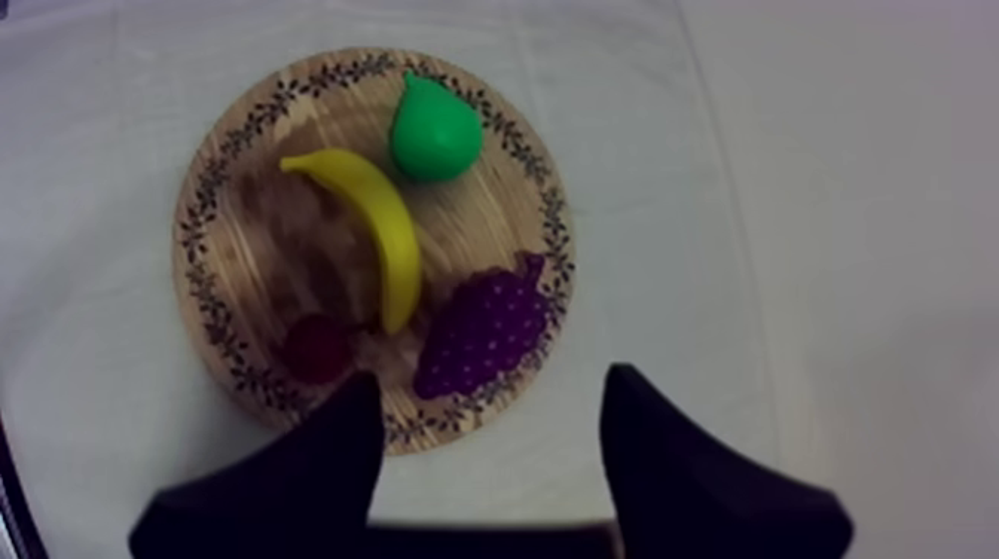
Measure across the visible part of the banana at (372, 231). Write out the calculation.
Real span: about 12.8 cm
Endpoints: (320, 150), (417, 302)
Span in pixels = sqrt((417 - 320)^2 + (302 - 150)^2) = 180 px
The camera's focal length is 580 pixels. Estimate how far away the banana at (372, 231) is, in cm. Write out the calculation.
Distance = focal length * real span / span in pixels = 580 * 12.8 / 180 = 41.2 cm
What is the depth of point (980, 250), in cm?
36.8
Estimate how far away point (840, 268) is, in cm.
48.6
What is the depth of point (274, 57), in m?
0.388
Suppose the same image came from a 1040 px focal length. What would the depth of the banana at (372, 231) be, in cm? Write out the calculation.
Distance = focal length * real span / span in pixels = 1040 * 12.8 / 180 = 74.0 cm
